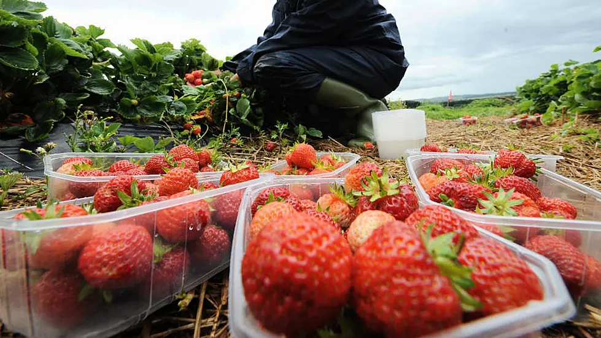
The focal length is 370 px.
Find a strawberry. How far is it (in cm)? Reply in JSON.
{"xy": [498, 276], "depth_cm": 16.0}
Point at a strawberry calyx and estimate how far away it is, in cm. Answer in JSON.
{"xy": [451, 264], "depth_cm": 14.8}
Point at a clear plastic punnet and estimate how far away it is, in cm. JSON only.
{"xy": [94, 183], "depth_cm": 33.0}
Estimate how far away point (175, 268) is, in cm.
23.1
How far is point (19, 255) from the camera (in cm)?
18.0
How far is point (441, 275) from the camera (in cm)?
15.0
